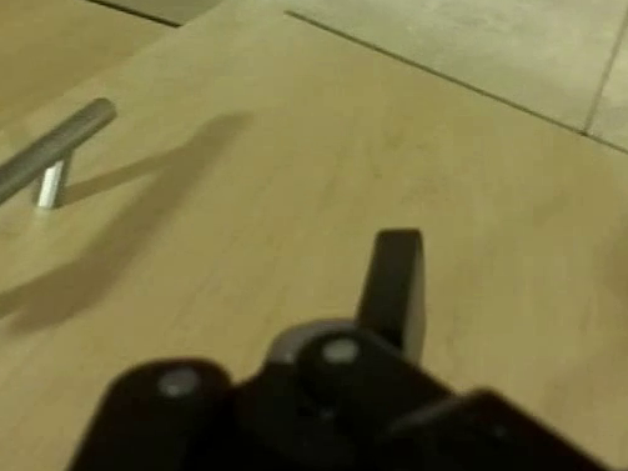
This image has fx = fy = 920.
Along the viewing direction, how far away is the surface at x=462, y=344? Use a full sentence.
In camera coordinates, the surface at x=462, y=344 has a depth of 443 millimeters.
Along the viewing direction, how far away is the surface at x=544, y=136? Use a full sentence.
In camera coordinates, the surface at x=544, y=136 has a depth of 764 millimeters.
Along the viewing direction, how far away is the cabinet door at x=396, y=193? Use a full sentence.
In camera coordinates, the cabinet door at x=396, y=193 has a depth of 589 millimeters.
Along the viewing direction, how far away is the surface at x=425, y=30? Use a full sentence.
In camera coordinates, the surface at x=425, y=30 has a depth of 864 millimeters.
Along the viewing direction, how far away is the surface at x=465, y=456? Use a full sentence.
In camera coordinates, the surface at x=465, y=456 has a depth of 90 millimeters.
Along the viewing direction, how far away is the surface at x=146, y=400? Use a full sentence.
In camera coordinates, the surface at x=146, y=400 has a depth of 110 millimeters.
